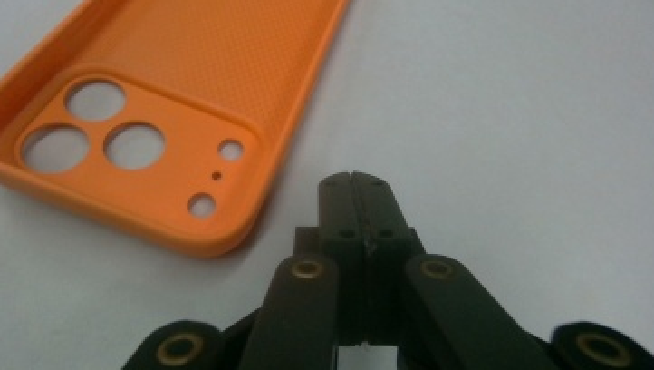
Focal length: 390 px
How far does the camera sit from the spot at x=290, y=109? A rough figure will do.
13cm
Can you tell how far the spot at x=20, y=301 is from the camera? A rough figure will do.
9cm
In this picture, how far from the camera is the spot at x=71, y=138? A rough figure will do.
11cm
what depth is the spot at x=15, y=142 at
A rough figure will do.
10cm
What is the distance between the camera and the spot at x=557, y=276? A rough figure will do.
13cm
From this vantage point, how far off is the spot at x=625, y=311? A rough figure will do.
13cm
depth from camera for the spot at x=131, y=207
A rough figure will do.
11cm
